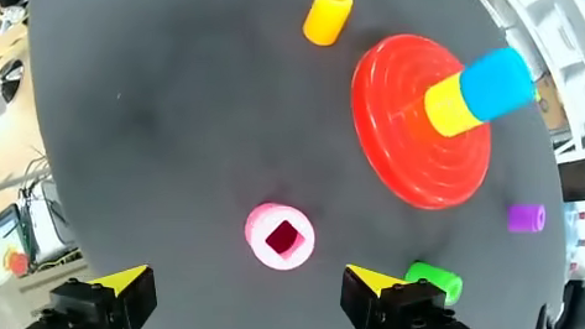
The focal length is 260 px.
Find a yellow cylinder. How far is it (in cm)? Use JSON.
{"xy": [330, 8], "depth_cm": 16.4}
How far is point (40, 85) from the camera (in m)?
0.19
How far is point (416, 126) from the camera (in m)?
0.18
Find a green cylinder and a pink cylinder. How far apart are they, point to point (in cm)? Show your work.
Green cylinder: pixel (449, 282), depth ~ 14.4 cm
Pink cylinder: pixel (278, 233), depth ~ 14.3 cm
Difference in the image plane ~ 13.9 cm
Depth difference = 14.4 - 14.3 = 0.1 cm
Total distance = sqrt(difference in the image plane**2 + depth difference**2) = sqrt(13.9**2 + 0.1**2) = 13.9 cm
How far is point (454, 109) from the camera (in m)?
0.15
